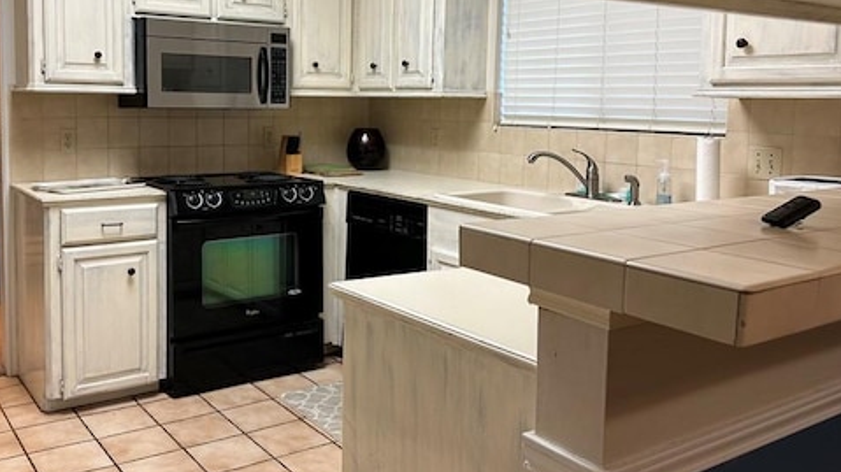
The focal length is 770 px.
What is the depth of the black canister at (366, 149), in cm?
457.8
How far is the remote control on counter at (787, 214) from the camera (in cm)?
112.4
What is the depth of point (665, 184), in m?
3.018
